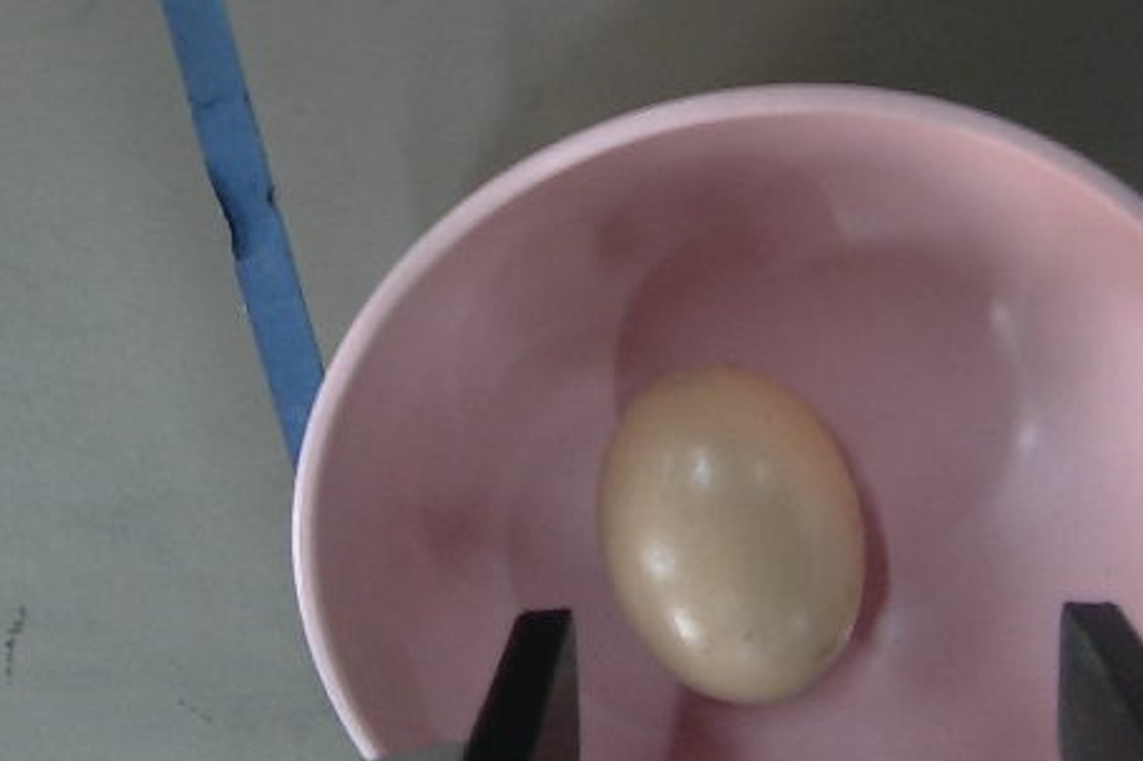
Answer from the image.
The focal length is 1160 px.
| the pink bowl camera depth (millimetres) | 191 |
| the egg camera depth (millimetres) | 182 |
| width of the egg in scene (millimetres) | 43 |
